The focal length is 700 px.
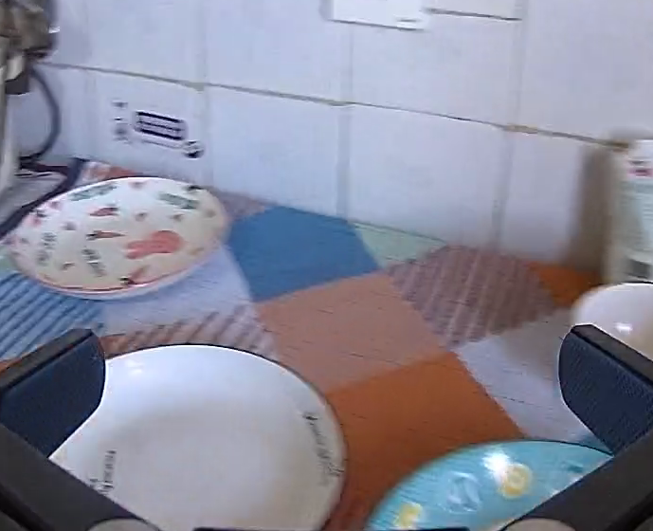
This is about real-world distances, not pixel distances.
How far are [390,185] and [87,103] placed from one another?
336mm

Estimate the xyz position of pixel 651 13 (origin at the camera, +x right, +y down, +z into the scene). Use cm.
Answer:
(24.6, -18.3, 47.3)

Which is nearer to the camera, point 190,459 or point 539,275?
point 190,459

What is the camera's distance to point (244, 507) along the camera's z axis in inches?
15.73

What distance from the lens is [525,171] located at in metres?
0.58

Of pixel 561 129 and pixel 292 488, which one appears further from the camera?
pixel 561 129

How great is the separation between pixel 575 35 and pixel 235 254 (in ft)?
1.13

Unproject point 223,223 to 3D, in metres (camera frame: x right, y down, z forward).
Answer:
(-0.093, -0.037, 0.638)

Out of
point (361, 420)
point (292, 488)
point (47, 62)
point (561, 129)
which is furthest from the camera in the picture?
point (47, 62)

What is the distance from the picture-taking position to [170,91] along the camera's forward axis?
2.198ft

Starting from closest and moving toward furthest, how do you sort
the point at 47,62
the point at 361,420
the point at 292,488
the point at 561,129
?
the point at 292,488
the point at 361,420
the point at 561,129
the point at 47,62

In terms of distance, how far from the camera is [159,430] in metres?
0.45

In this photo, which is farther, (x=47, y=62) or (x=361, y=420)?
(x=47, y=62)

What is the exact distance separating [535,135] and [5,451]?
0.54 metres

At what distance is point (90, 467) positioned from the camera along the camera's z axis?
16.20 inches

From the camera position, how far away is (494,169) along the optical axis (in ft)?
1.93

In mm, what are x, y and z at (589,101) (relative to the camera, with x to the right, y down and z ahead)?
(209, -125, 529)

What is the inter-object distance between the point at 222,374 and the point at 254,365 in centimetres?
2.2

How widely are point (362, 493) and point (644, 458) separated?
1.200 ft

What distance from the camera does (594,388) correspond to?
11.5cm

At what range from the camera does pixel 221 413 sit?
454 millimetres

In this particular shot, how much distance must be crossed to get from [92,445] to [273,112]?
1.134ft

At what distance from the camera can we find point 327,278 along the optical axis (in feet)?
2.00
